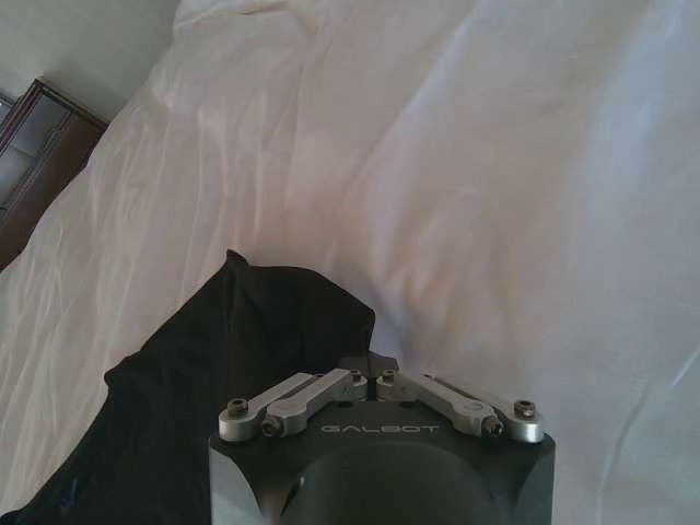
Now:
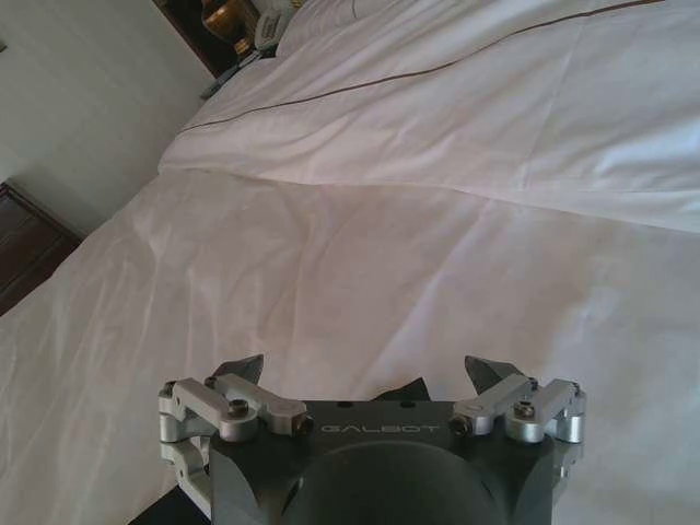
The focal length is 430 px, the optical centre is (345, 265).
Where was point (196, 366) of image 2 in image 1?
[207, 199]
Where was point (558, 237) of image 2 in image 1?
out of view
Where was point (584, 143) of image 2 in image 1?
out of view
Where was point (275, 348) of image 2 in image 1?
[278, 153]
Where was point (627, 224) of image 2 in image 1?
out of view
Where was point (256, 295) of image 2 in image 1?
[261, 113]
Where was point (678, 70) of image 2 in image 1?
out of view
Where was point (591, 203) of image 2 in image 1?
out of view
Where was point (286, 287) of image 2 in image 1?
[290, 94]
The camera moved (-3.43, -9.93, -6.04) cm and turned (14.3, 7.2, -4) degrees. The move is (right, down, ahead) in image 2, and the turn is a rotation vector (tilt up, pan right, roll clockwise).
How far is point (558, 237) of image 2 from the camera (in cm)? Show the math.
Same point in image 1: out of view, so can't triangulate
Depth by eye ≈ 37.4 cm
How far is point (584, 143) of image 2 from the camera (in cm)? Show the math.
Same point in image 1: out of view, so can't triangulate
Depth by eye ≈ 36.6 cm
